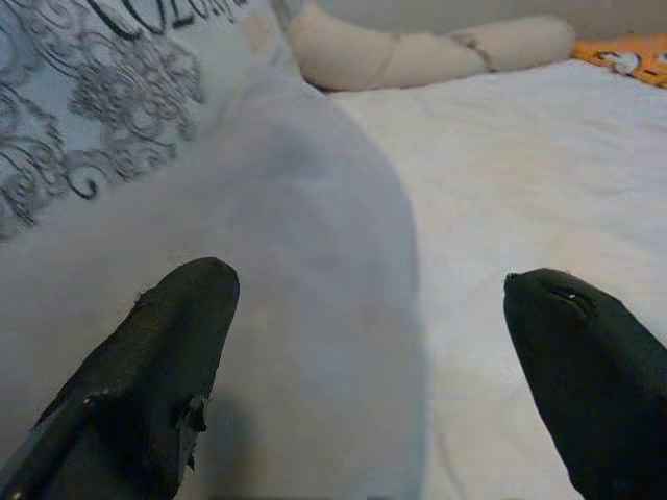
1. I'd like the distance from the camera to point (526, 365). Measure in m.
roughly 0.092 m
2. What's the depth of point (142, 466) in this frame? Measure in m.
roughly 0.064 m
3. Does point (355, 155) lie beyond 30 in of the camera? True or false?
false
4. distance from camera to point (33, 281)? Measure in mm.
roughly 139 mm
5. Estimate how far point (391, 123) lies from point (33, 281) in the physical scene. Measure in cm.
roughly 79.7 cm
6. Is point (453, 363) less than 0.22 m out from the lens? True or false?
false
